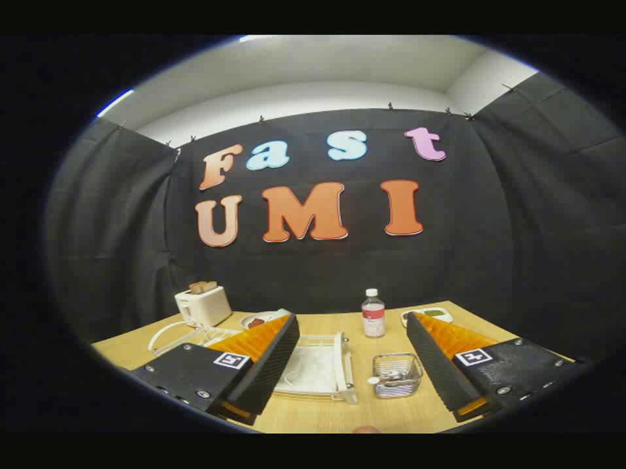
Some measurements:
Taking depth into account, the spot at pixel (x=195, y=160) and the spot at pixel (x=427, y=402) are 1.38 m apart.
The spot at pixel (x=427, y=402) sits 0.22 m from the camera.
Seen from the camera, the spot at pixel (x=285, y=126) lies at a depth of 0.91 m.
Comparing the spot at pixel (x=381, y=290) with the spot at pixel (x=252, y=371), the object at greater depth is the spot at pixel (x=381, y=290).
